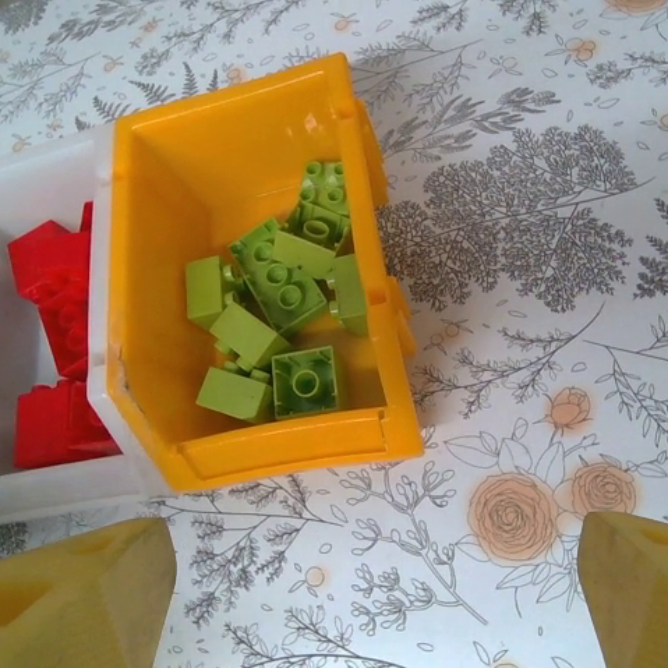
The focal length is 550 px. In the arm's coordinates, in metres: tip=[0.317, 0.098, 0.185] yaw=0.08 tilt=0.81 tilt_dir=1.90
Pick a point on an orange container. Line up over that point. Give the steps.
Orange container: pixel (208, 165)
Spot straight below the gripper: (467, 530)
Error right in the image ≈ -0.119 m
Error up in the image ≈ 0.185 m
Image right, in the arm's axes = (cos(yaw), sin(yaw)) = (cos(0.08), sin(0.08)) = (0.997, 0.080)
Image up, in the arm's axes = (-sin(yaw), cos(yaw)) = (-0.080, 0.997)
Move = error right × image right + error up × image up = -0.119 × (0.997, 0.080) + 0.185 × (-0.080, 0.997) = (-0.133, 0.175) m
Target = tip + move = (0.317, 0.098) + (-0.133, 0.175) = (0.184, 0.273) m
Distance to move = √((-0.133)² + 0.175²) = 0.220 m
Lined up before the move (within 0.02 m)? 0.220 ≥ 0.02, so no
